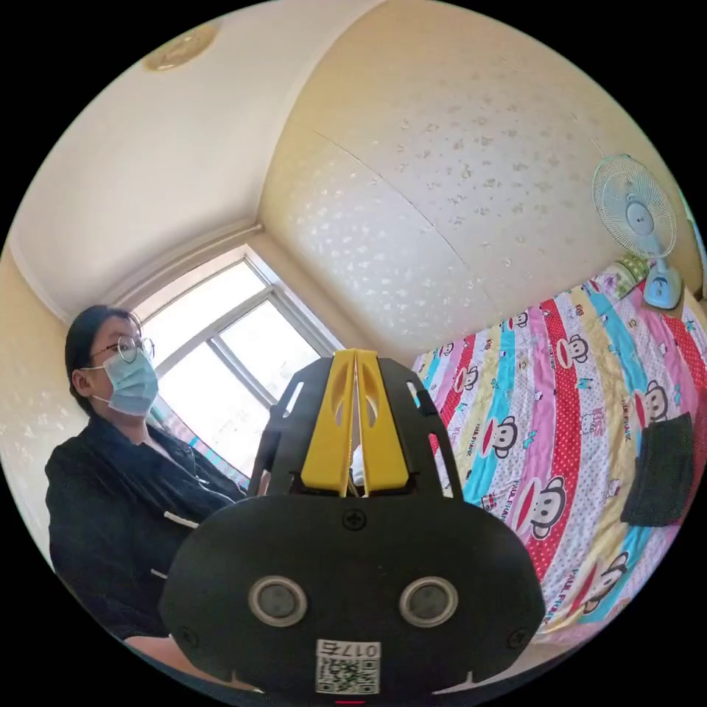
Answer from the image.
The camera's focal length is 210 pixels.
<question>Which would the camera see as farther away: the surface at (472, 459) or the surface at (412, 335)?
a) the surface at (472, 459)
b) the surface at (412, 335)</question>
<answer>b</answer>
<question>Can you tell me which is farther away, the surface at (421, 327) or the surface at (453, 322)?
a) the surface at (421, 327)
b) the surface at (453, 322)</question>
<answer>a</answer>
<question>Estimate how far from the lens the surface at (502, 274) is.
a) 1.02 metres
b) 1.74 metres
c) 2.95 metres</question>
<answer>a</answer>
